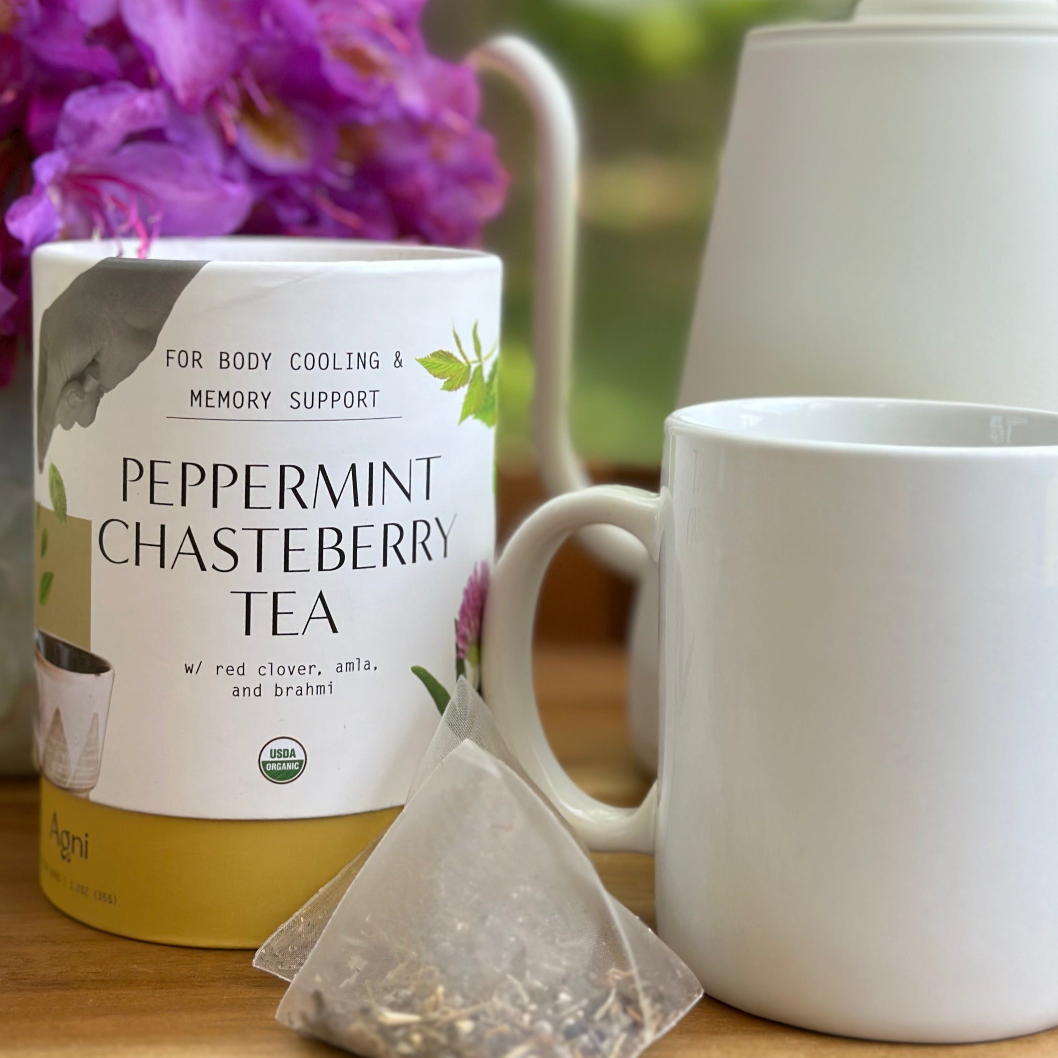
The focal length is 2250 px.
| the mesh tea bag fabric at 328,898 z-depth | 37 centimeters |
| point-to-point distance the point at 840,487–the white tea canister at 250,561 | 10 centimeters |
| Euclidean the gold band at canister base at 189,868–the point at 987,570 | 14 centimeters |
